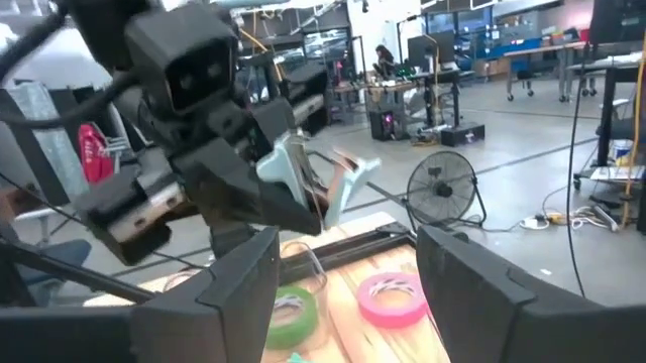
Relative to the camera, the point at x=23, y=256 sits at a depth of 0.5m.
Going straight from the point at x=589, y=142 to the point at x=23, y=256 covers 4.5m.
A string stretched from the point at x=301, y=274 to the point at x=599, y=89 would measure 6.2m.
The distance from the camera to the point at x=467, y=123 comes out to 5.1m.
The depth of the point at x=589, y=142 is 3.5m.
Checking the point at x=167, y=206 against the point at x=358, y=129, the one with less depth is the point at x=167, y=206.
